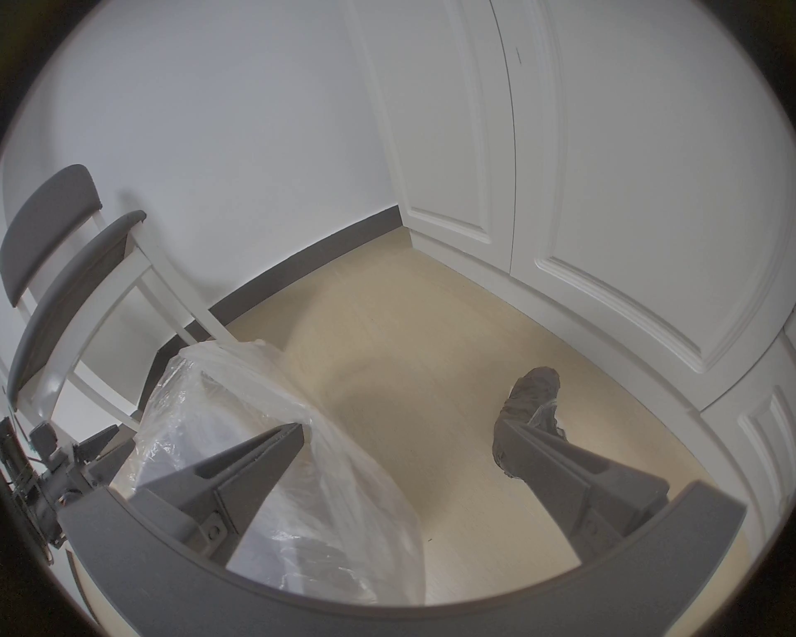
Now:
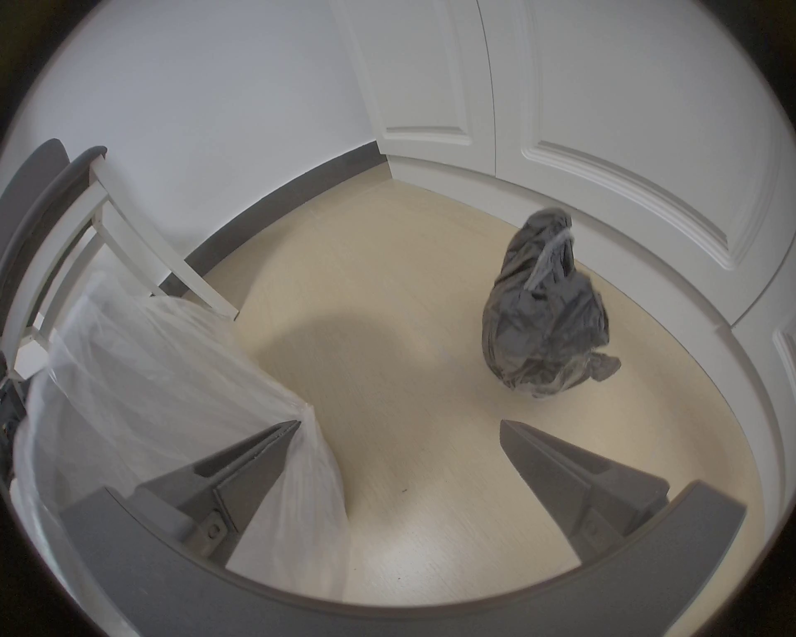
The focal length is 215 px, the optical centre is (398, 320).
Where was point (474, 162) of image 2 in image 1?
[492, 258]
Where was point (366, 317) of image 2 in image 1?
[397, 399]
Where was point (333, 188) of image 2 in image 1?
[356, 249]
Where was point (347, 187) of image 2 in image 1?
[370, 251]
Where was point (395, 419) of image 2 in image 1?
[422, 486]
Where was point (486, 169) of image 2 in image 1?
[502, 267]
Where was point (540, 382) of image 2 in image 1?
hidden
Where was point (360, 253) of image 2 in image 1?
[388, 332]
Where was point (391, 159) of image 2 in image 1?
[412, 232]
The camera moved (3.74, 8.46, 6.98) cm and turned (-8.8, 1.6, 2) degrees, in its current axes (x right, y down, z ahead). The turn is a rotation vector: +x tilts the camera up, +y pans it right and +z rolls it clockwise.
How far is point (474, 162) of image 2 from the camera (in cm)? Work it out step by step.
Match in image 1: (492, 258)
Lens distortion: too large to triangulate
Estimated depth ≈ 30.8 cm
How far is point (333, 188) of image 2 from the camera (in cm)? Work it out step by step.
Match in image 1: (356, 249)
Lens distortion: too large to triangulate
Estimated depth ≈ 67.9 cm
